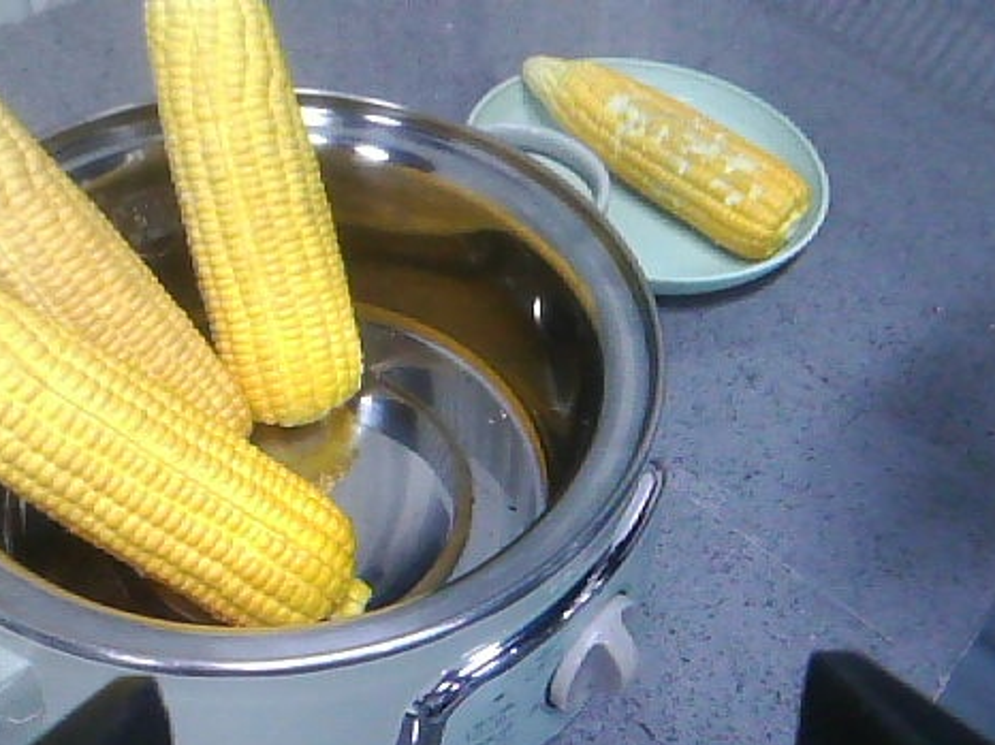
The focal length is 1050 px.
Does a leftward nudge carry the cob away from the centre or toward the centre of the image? toward the centre
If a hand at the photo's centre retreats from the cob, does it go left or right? left
